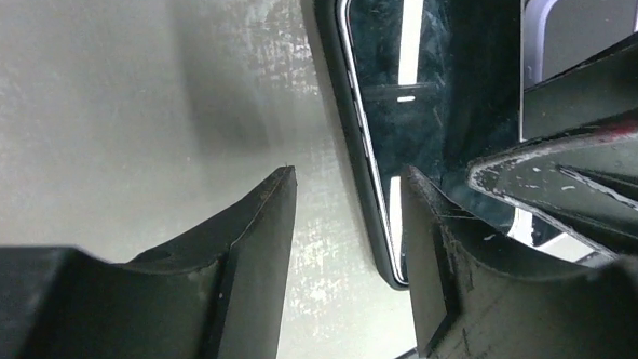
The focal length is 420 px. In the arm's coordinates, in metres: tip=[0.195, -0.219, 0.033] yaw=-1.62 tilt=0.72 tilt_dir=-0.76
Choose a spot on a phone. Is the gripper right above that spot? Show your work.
Phone: pixel (420, 22)
Going straight down, the gripper lands at: (320, 156)
Gap right in the image ≈ 0.034 m
Gap up in the image ≈ 0.051 m
Image right, in the arm's axes = (cos(yaw), sin(yaw)) = (cos(-1.62), sin(-1.62)) = (-0.049, -0.999)
Image up, in the arm's axes = (-sin(yaw), cos(yaw)) = (0.999, -0.049)
Move = gap right × image right + gap up × image up = 0.034 × (-0.049, -0.999) + 0.051 × (0.999, -0.049) = (0.049, -0.036) m
Target = tip + move = (0.195, -0.219) + (0.049, -0.036) = (0.244, -0.255) m
Length of the move = √(0.049² + (-0.036)²) = 0.061 m
Lined up (within 0.02 m)? 0.061 ≥ 0.02, so no
